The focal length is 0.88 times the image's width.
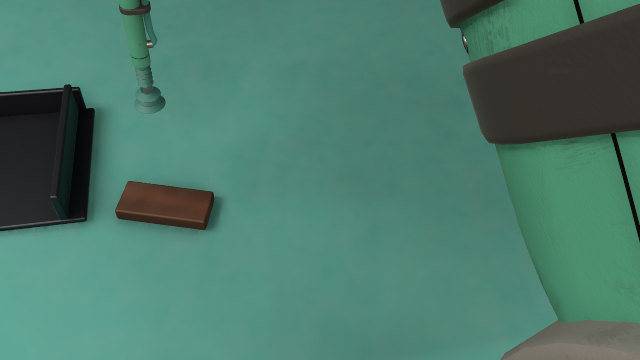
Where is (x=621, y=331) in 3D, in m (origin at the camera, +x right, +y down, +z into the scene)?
(0.045, 0.023, 0.084)

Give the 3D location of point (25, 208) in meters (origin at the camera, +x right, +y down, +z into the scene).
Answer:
(-0.355, 0.034, 0.680)

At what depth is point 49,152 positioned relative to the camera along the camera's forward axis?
740mm

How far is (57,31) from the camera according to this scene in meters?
0.921

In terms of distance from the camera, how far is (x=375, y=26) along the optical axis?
0.996m

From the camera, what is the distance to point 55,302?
0.612 metres

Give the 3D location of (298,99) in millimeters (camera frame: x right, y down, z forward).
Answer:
(-33, -122, 855)

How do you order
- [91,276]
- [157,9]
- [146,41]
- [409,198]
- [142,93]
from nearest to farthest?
[146,41] < [142,93] < [91,276] < [409,198] < [157,9]

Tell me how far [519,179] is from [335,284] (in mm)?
566

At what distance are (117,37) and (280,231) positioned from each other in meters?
0.469

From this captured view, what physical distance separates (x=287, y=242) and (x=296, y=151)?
15.3 cm

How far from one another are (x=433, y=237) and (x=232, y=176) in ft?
0.893

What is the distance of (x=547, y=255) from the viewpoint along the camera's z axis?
98 mm

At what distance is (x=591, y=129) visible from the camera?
0.079 metres

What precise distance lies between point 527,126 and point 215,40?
2.953 ft

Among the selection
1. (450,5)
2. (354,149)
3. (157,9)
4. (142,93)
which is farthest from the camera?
(157,9)

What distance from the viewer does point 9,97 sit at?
75.2 cm

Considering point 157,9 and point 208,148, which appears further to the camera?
point 157,9

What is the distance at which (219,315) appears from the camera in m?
0.616

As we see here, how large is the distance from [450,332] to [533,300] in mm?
114

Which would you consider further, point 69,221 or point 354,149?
point 354,149

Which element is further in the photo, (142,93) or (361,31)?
(361,31)

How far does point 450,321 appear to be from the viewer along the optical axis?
0.631 metres
